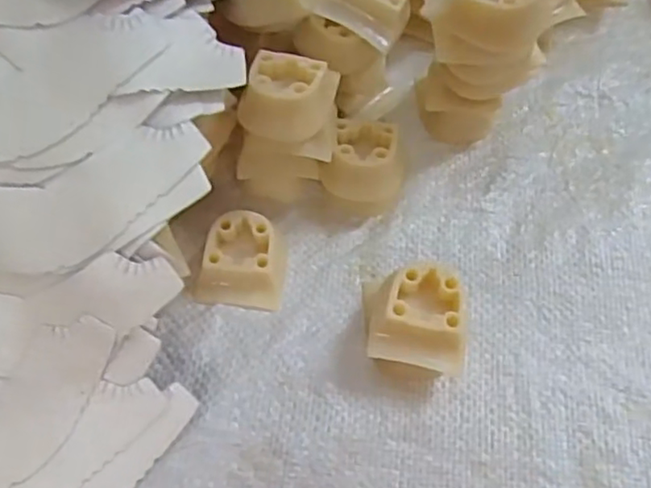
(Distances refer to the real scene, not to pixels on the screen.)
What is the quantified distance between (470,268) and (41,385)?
0.19 meters

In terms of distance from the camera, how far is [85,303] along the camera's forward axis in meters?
0.23

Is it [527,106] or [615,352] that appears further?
[527,106]

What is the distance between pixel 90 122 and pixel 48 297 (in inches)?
2.57

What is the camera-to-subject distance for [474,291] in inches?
11.28

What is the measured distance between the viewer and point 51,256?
0.737 feet

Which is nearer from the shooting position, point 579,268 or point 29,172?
point 29,172

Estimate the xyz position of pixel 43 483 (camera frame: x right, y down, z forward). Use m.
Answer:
(-0.103, 0.087, 0.228)

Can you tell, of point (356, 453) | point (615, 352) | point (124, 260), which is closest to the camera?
point (124, 260)

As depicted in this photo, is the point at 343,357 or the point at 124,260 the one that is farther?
the point at 343,357

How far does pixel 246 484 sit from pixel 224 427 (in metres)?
0.02

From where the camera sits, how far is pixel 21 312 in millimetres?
233

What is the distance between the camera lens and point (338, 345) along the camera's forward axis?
27.1 centimetres

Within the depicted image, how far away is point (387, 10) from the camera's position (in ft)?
0.90

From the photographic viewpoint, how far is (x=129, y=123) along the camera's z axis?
0.748ft

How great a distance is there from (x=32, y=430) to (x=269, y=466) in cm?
8.9

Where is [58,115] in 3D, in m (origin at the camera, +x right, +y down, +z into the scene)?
(-0.097, -0.046, 0.226)

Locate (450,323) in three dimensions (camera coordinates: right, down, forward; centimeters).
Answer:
(4.9, 3.1, 24.6)

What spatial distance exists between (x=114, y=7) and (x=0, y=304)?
4.65 inches

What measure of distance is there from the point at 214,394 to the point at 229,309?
0.04 metres

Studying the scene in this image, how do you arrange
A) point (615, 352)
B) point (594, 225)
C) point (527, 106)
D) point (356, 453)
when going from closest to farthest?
1. point (356, 453)
2. point (615, 352)
3. point (594, 225)
4. point (527, 106)

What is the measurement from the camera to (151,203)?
0.22 meters

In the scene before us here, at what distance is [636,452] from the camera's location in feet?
0.83
